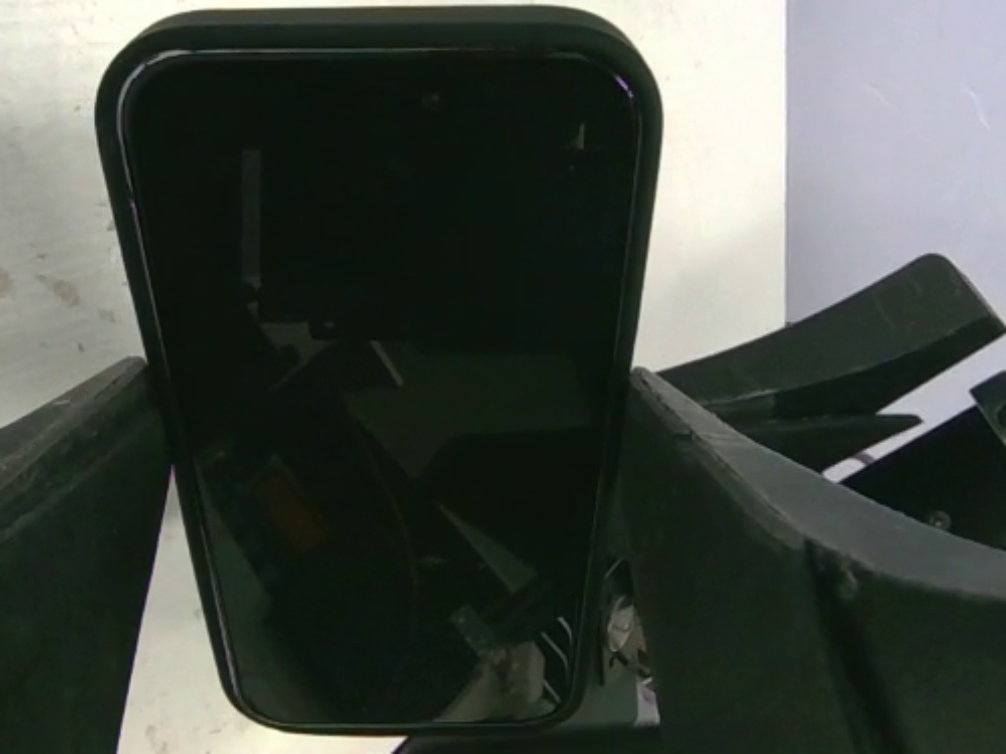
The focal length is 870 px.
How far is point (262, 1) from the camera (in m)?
0.250
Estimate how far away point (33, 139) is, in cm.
20.0
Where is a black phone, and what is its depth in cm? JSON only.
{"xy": [379, 165], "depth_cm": 11.6}
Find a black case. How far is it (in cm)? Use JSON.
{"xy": [373, 29], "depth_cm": 10.7}
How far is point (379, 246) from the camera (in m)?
0.122
